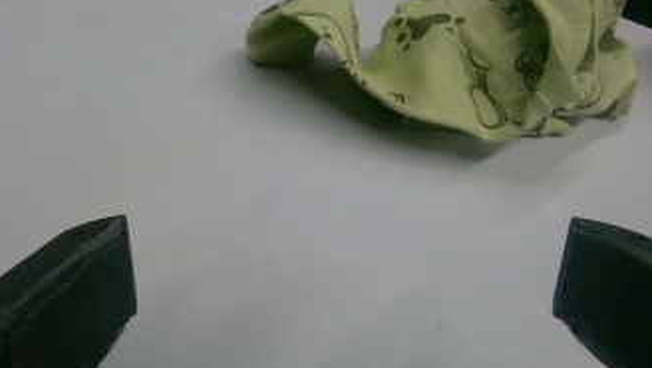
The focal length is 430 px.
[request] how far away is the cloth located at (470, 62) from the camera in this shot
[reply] 27.0 cm
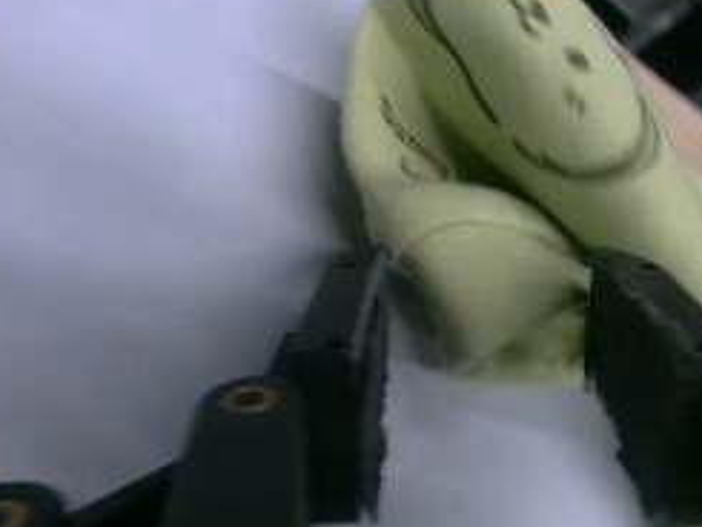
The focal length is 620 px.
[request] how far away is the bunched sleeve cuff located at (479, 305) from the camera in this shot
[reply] 8.8 cm
